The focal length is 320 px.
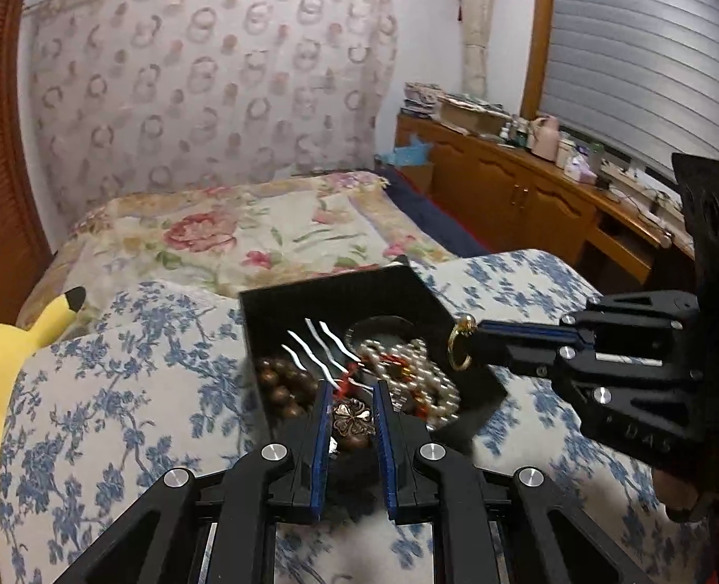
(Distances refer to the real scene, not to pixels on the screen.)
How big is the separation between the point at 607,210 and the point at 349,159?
1614 millimetres

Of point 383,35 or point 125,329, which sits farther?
point 383,35

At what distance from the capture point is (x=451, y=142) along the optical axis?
1659mm

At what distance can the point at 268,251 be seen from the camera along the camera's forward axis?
868mm

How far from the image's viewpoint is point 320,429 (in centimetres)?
9.1

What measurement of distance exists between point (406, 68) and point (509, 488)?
94.53 inches

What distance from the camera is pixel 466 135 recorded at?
1542 millimetres

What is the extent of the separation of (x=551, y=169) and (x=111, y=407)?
1.636 meters

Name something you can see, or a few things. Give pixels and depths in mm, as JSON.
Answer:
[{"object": "bronze flower brooch", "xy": [350, 418], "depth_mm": 171}, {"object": "black jewelry box", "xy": [424, 303], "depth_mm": 228}]

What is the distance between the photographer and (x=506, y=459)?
7.11 inches

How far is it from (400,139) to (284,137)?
0.803m

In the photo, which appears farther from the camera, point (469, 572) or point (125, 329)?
point (125, 329)

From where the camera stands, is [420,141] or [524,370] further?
[420,141]

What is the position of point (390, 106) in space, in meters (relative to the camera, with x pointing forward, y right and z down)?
(1.979, 0.218, -1.295)

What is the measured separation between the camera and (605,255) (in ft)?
3.523

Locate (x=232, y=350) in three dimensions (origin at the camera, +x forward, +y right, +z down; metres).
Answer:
(0.235, -0.099, 0.044)

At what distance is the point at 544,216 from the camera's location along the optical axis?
1.242 m

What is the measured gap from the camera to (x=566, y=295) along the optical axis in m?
0.339
